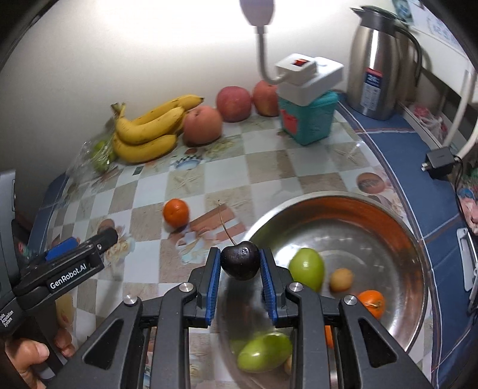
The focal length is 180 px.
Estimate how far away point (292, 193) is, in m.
0.23
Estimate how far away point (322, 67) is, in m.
0.19
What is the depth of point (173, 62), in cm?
29.7
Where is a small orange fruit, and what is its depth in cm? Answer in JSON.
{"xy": [175, 211], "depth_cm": 22.1}
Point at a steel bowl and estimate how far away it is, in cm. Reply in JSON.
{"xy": [355, 234], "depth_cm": 18.7}
